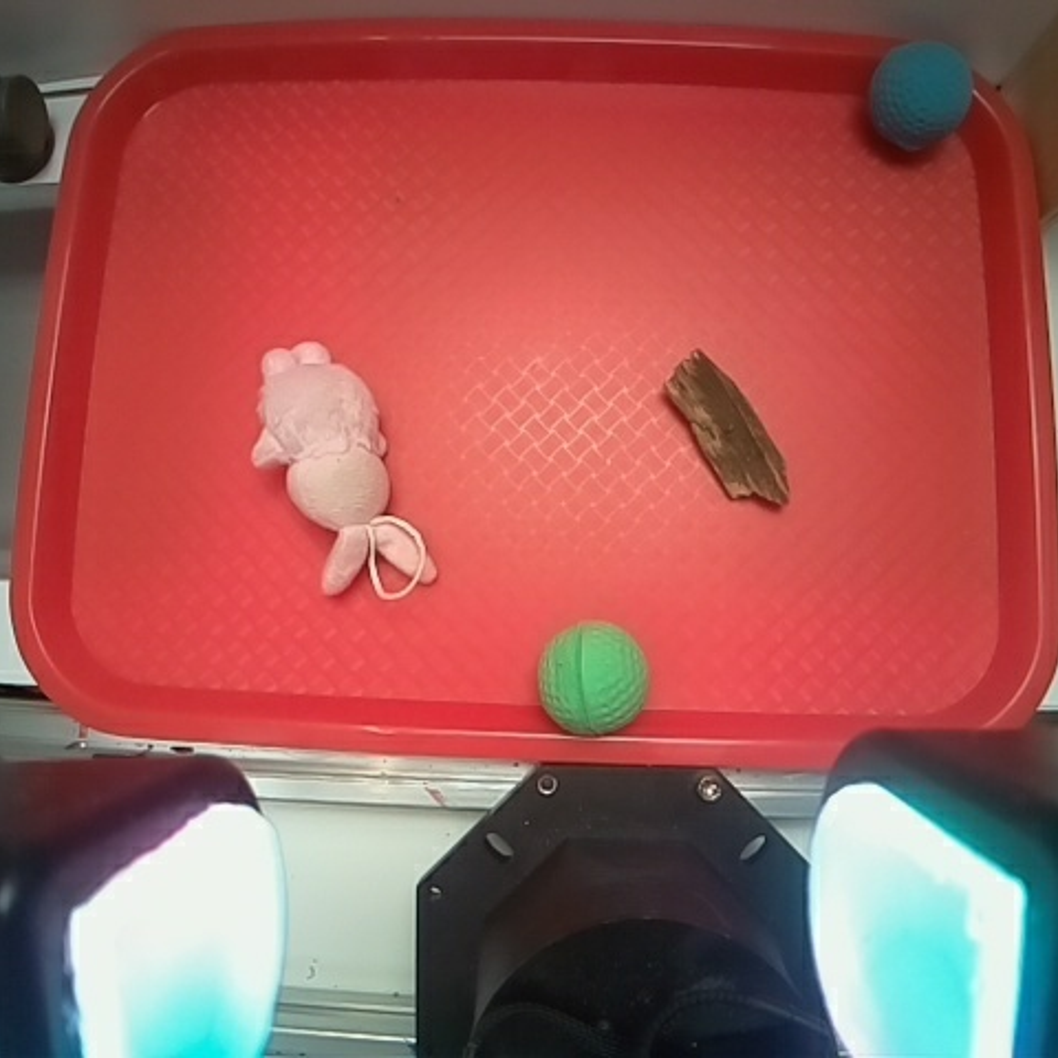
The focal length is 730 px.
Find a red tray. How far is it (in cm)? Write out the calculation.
Location: (512, 243)
Endpoints: (36, 376), (1052, 409)
Span in the image = √((1052 - 36)² + (409 - 376)²) = 1017 px
True span ≈ 44.8 cm
Depth = focal length × true span / span in the image = 730 × 44.8 / 1017 = 32.2 cm
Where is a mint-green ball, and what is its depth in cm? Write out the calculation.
Location: (594, 675)
Endpoints: (594, 622), (594, 735)
Span in the image = 735 - 622 = 113 px
True span ≈ 4.3 cm
Depth = focal length × true span / span in the image = 730 × 4.3 / 113 = 27.8 cm
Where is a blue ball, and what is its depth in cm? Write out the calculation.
Location: (922, 93)
Endpoints: (869, 98), (973, 98)
Span in the image = 973 - 869 = 104 px
True span ≈ 4.5 cm
Depth = focal length × true span / span in the image = 730 × 4.5 / 104 = 31.6 cm
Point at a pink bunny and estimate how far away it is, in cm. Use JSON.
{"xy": [327, 452], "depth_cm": 29.7}
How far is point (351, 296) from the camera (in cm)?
32.6
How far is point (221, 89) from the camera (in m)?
0.338
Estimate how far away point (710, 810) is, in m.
0.288
